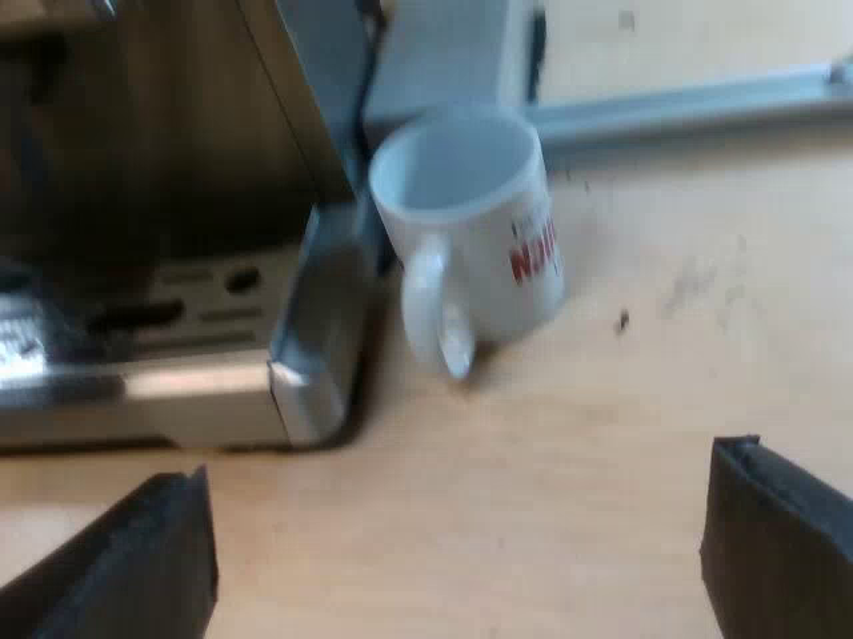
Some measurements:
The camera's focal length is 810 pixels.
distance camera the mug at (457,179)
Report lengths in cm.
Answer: 40.2
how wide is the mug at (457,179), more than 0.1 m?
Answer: No.
